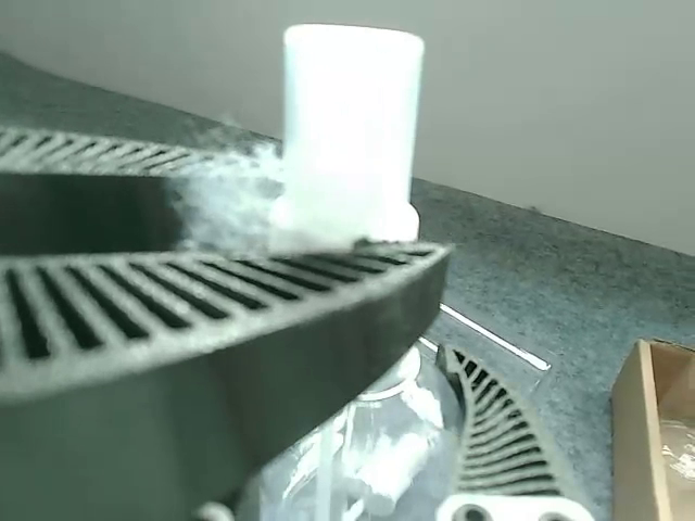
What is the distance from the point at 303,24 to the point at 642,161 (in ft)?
1.03

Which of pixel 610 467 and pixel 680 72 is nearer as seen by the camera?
pixel 610 467

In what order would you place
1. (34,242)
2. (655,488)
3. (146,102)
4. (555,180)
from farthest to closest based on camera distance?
(146,102) > (555,180) > (655,488) > (34,242)

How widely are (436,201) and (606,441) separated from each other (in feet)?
0.82

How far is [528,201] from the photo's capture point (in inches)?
17.76

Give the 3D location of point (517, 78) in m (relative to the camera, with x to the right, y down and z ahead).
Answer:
(0.129, -0.149, 0.402)

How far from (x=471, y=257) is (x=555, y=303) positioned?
0.07 m

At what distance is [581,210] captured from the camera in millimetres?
437

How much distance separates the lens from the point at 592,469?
0.24 m

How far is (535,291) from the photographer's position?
1.161ft

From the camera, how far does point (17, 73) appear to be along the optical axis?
59.3 centimetres

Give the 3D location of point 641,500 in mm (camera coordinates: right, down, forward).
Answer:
(116, 99, 202)

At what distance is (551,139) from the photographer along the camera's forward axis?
41.7 centimetres

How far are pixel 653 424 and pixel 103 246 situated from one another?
0.23 meters

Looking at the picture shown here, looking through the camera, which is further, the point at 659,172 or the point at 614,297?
the point at 659,172

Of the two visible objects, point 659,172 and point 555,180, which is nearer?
point 659,172

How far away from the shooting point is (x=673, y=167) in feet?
1.28

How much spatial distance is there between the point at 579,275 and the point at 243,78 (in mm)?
368

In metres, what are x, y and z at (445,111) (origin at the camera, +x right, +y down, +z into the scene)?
(0.077, -0.134, 0.438)

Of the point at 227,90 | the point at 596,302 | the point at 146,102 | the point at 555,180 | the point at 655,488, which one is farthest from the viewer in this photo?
the point at 146,102

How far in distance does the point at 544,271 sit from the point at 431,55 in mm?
205

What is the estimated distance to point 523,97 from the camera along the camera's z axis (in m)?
0.41

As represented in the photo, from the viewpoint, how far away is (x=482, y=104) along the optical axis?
423 millimetres
